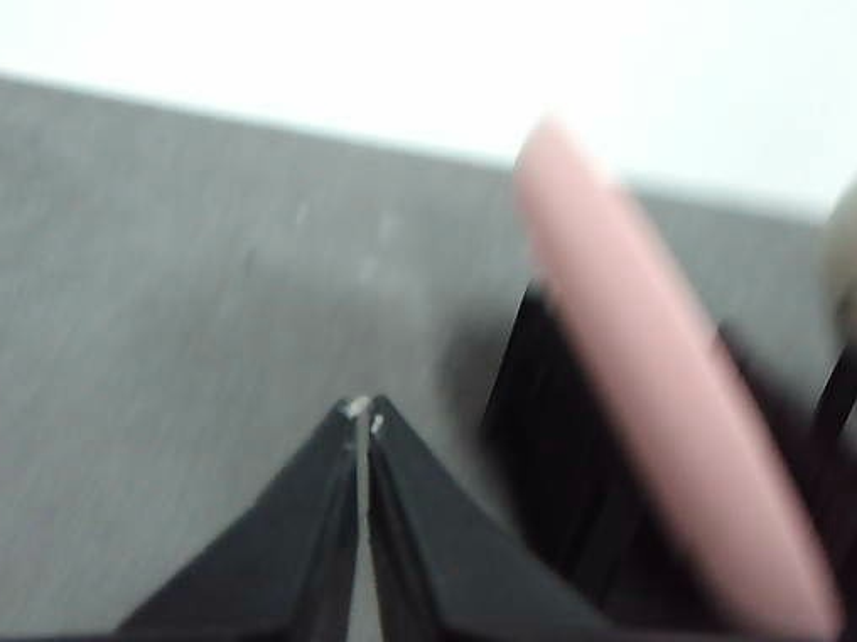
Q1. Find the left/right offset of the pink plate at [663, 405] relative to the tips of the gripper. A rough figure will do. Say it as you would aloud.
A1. Right by three inches.

